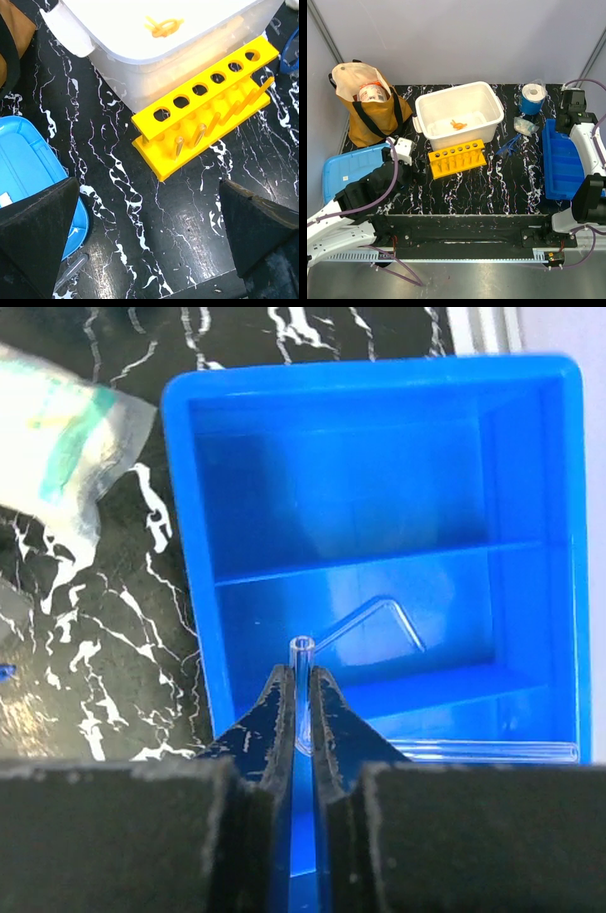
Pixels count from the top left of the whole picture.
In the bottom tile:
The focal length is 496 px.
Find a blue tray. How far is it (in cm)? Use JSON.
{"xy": [369, 368], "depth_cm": 22.0}
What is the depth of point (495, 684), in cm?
29.7
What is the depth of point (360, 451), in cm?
30.4
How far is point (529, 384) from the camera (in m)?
0.247
